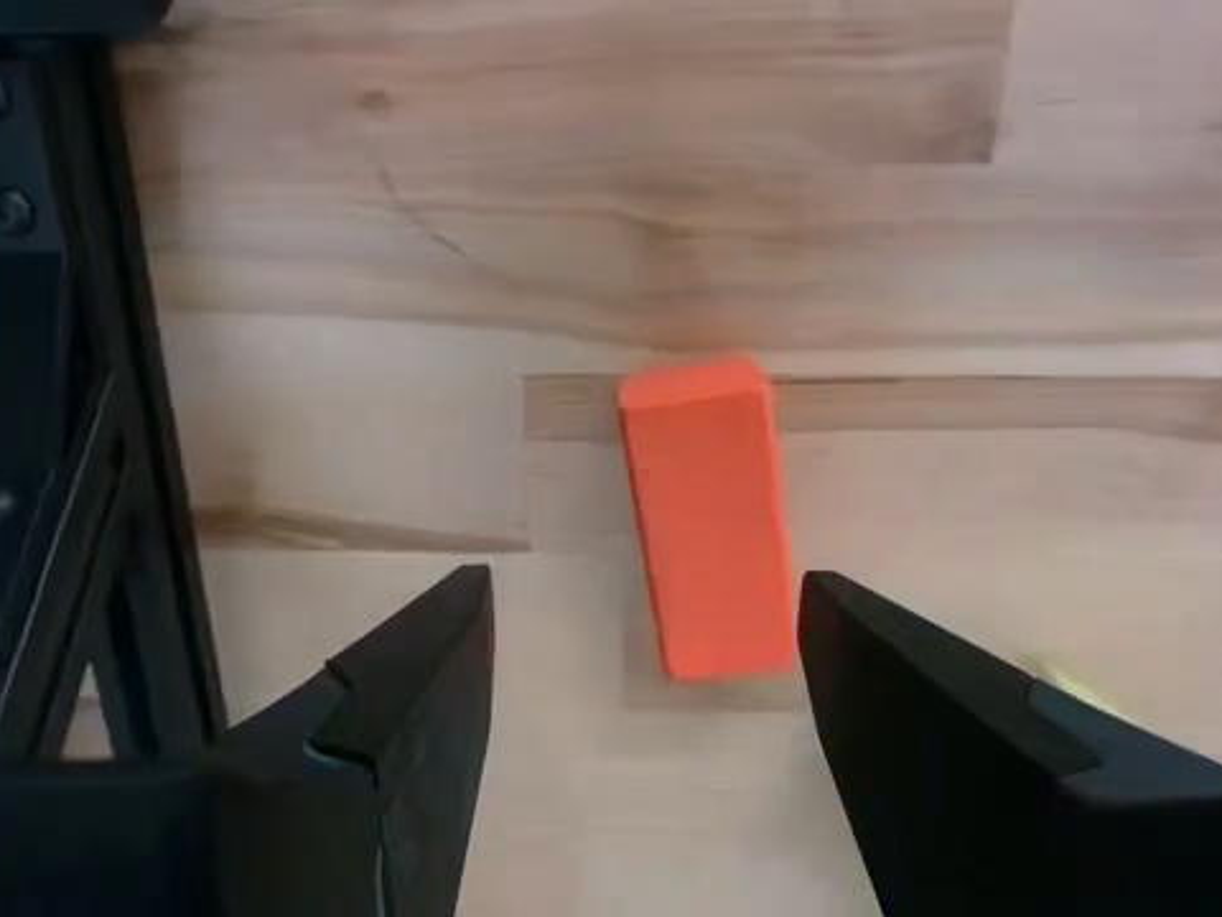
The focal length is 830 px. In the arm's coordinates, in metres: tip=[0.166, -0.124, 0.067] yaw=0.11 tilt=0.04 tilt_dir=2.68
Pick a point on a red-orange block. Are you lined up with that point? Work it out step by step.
Red-orange block: pixel (706, 518)
Going straight down, the gripper lands at: (655, 465)
Gap right in the picture ≈ 0.011 m
Gap up in the picture ≈ -0.011 m
Picture right, in the arm's axes = (cos(yaw), sin(yaw)) = (cos(0.11), sin(0.11)) = (0.994, 0.110)
Picture up, in the arm's axes = (-sin(yaw), cos(yaw)) = (-0.110, 0.994)
Move = gap right * picture right + gap up * picture up = 0.011 * (0.994, 0.110) + (-0.011) * (-0.110, 0.994) = (0.012, -0.010) m
Goal = tip + move = (0.166, -0.124) + (0.012, -0.010) = (0.178, -0.134) m
Distance to move = sqrt(0.012^2 + (-0.010)^2) = 0.016 m
Lined up (within 0.02 m)? 0.016 < 0.02, so yes
